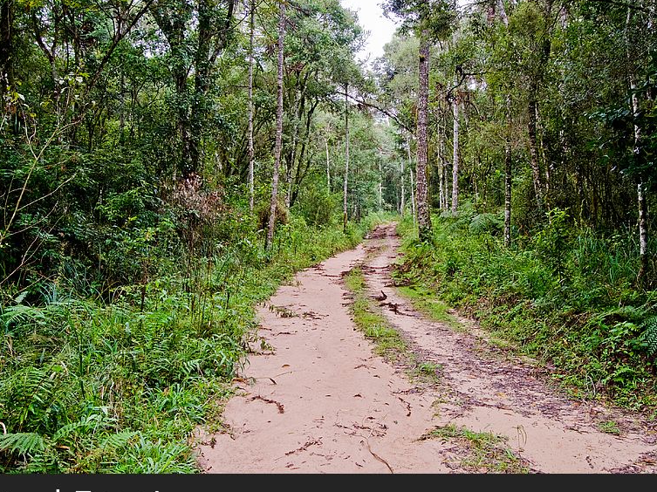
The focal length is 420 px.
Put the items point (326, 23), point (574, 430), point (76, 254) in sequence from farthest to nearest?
point (326, 23) → point (76, 254) → point (574, 430)

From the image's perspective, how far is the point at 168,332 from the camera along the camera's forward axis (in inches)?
206

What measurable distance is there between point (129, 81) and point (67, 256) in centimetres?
1129

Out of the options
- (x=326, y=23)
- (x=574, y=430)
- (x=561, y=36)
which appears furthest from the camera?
(x=326, y=23)

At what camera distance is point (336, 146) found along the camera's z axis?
32.7 meters

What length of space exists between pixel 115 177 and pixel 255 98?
12136 millimetres

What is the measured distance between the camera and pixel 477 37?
36.1 ft

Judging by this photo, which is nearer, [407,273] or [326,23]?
[407,273]

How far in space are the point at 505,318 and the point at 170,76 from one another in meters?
10.6

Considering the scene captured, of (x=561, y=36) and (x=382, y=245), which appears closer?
(x=561, y=36)

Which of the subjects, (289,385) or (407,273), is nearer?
(289,385)

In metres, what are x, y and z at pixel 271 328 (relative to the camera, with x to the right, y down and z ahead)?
(-0.95, 1.40, 7.09)

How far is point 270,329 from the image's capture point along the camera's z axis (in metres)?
7.01

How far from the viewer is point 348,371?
5145mm

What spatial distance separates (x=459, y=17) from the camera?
8.55 m

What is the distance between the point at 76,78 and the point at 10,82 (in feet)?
11.5

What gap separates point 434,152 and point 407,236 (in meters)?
7.41

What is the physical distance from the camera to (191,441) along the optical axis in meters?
3.42

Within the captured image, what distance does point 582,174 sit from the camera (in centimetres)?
961

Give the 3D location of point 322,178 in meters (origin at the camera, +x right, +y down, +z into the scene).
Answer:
(-0.35, -4.20, 25.87)

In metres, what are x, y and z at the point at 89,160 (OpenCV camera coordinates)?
(-4.26, -1.54, 7.65)

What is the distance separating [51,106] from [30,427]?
8.16 metres

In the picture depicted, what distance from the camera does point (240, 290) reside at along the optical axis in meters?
8.49
